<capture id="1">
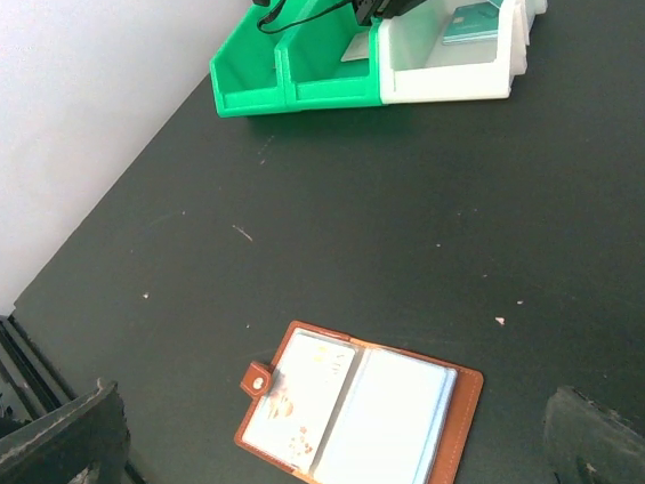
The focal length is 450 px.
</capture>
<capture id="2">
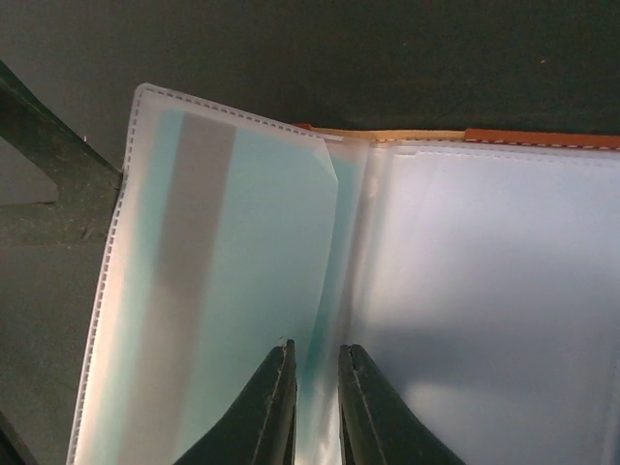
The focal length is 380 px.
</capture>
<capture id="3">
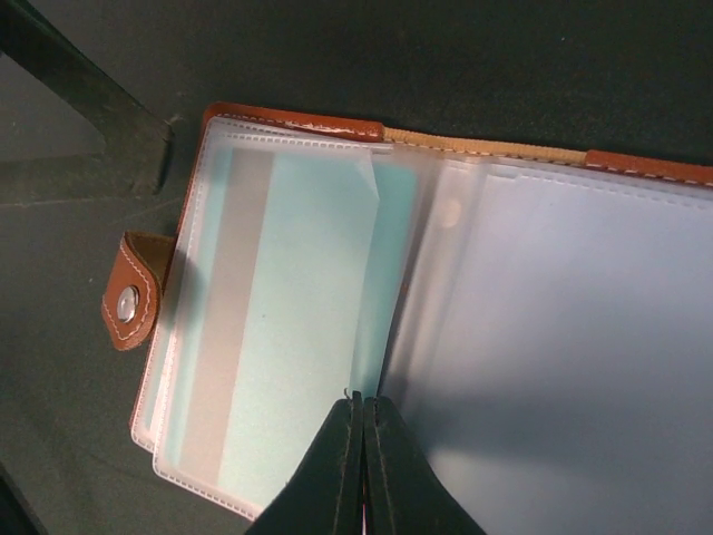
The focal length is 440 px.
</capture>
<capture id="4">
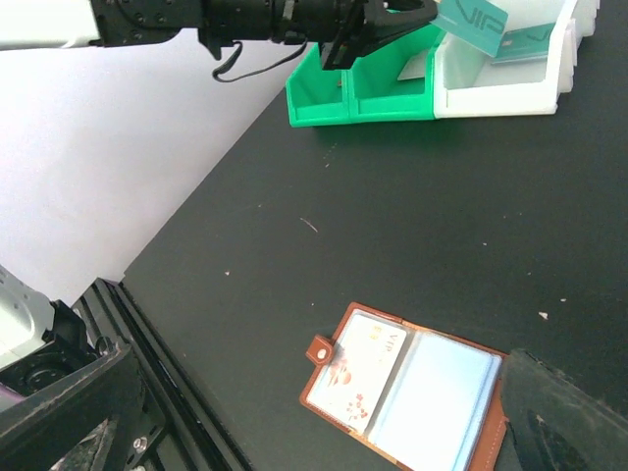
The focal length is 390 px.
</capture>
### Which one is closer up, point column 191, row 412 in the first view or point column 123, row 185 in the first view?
I'd say point column 191, row 412 in the first view.

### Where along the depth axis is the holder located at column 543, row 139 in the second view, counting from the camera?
Roughly 0.090m.

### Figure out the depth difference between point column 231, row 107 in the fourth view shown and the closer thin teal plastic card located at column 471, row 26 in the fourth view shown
Estimated 0.413m.

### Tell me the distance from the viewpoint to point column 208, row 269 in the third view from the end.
0.095m or so.

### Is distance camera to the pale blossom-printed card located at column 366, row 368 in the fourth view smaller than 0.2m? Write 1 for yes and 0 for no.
0

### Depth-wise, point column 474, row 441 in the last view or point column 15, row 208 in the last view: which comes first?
Point column 474, row 441 in the last view.

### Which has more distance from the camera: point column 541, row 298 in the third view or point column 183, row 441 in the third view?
Point column 183, row 441 in the third view.

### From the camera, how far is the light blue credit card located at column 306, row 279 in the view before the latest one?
Its depth is about 0.102m.

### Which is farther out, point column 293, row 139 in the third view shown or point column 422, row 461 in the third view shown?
My answer is point column 293, row 139 in the third view shown.

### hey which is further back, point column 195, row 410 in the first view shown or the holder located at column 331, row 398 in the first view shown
Point column 195, row 410 in the first view shown is more distant.

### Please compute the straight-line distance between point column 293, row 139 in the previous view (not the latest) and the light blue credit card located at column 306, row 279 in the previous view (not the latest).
Straight line: 0.035m.

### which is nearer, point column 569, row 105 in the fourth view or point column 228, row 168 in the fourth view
I'd say point column 569, row 105 in the fourth view.

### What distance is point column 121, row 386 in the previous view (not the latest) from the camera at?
The depth is 0.145m.

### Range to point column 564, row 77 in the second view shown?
Looks like 0.090m.

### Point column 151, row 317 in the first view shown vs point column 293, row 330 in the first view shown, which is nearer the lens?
Looks like point column 293, row 330 in the first view shown.

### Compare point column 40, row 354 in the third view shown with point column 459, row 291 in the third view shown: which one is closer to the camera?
Point column 459, row 291 in the third view shown is the nearer one.

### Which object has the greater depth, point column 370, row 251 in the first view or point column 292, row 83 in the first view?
It's point column 292, row 83 in the first view.

